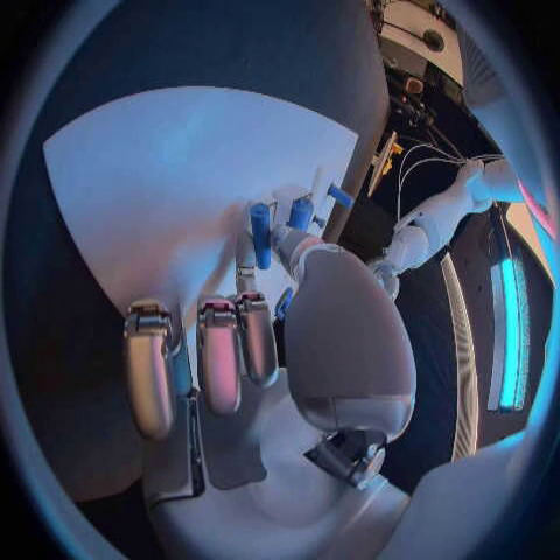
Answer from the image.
Query: How far is the surface at (x=285, y=191) from me, looking through this camera?
Result: 144 millimeters
Query: depth of the white task board located at (x=152, y=188)
Result: 59 millimeters
Query: Any idea how far the surface at (x=145, y=258) is from the surface at (x=230, y=133)?
Result: 78 millimeters
